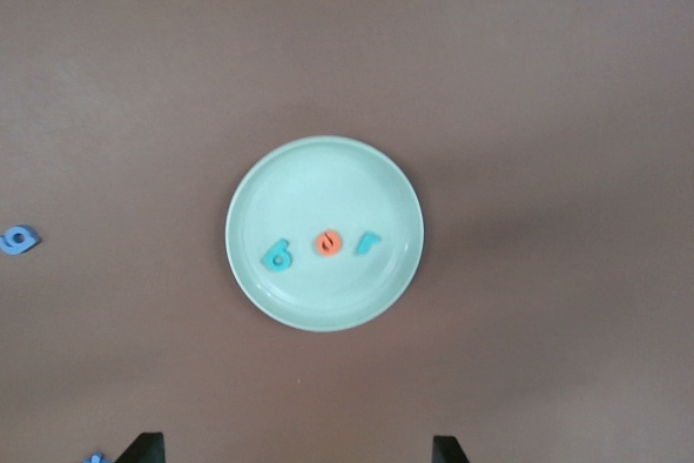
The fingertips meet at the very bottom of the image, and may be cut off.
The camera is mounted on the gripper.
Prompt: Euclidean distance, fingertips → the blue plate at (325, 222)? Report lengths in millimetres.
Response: 331 millimetres

